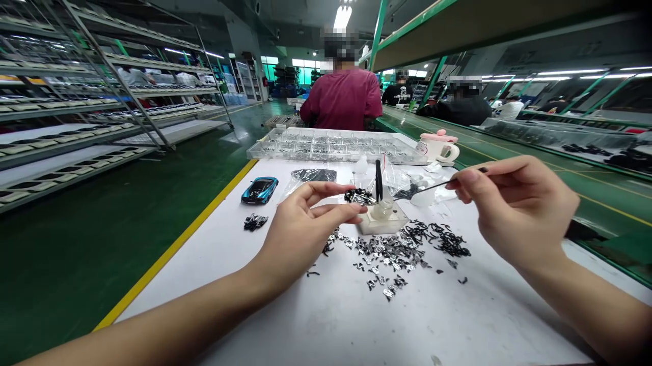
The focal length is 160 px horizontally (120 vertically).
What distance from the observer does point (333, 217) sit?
0.133 metres

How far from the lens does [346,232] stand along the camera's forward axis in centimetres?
24.9

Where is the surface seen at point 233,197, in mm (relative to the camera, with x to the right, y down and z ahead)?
(-186, 36, 302)

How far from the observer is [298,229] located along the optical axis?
12.9cm

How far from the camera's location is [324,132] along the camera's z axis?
0.675 meters

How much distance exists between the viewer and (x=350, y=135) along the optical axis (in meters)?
0.670

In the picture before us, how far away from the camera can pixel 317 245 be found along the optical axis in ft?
0.404

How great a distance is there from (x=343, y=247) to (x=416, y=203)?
0.645 feet

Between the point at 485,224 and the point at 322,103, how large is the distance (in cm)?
117.5

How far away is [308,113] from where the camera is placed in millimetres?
1160

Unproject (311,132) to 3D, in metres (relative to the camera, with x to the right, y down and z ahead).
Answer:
(-0.086, -0.274, 0.668)

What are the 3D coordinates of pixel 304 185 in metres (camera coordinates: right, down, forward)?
(-0.030, 0.004, 0.170)

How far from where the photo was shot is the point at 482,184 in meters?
0.128

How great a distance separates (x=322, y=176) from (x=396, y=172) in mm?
168

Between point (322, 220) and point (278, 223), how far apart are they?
0.128 feet

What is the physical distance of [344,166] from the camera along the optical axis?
18.14 inches
